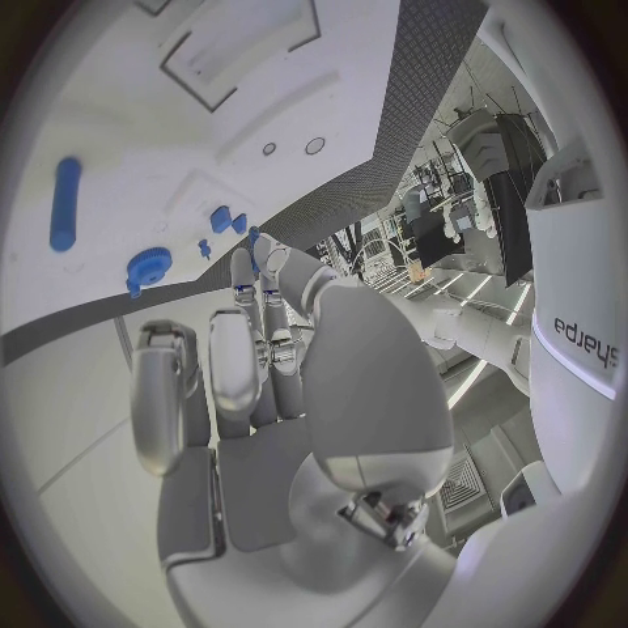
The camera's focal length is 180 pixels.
Measured from the camera, pixel [182, 220] is 0.15 m away.
Measured from the camera, the closer of pixel [420, 236] and pixel [374, 160] is pixel [374, 160].
The range from the camera to pixel [310, 130] is 0.12 m.
The direct distance between pixel [435, 186] and pixel [310, 130] works out to 2.79 m.
Between pixel [435, 186] and pixel [257, 173], the one that lies farther from the camera is pixel [435, 186].
Judging by eye, pixel [378, 144] is 0.19 m from the camera.
